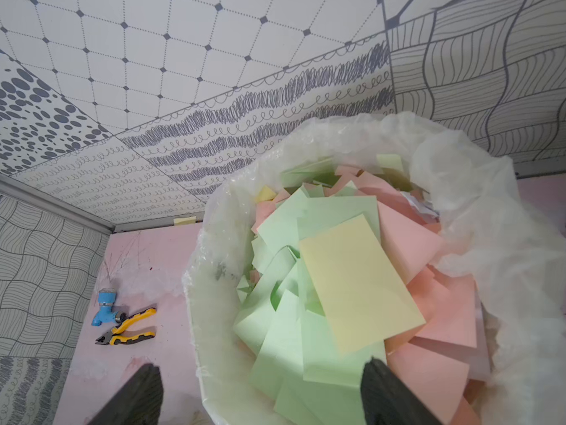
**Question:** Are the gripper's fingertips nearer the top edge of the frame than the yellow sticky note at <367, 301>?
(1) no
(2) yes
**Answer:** 1

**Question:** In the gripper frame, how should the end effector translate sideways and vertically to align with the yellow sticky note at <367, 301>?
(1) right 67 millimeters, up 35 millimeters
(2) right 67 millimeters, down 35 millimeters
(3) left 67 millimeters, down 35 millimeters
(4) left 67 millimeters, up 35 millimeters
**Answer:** 2

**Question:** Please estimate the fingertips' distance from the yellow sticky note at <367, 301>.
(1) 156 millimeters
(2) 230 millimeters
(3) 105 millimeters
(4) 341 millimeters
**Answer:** 3

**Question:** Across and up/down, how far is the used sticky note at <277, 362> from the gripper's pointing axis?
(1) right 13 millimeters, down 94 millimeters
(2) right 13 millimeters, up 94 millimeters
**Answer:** 1

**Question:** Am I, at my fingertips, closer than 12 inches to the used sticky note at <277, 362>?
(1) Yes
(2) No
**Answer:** 1

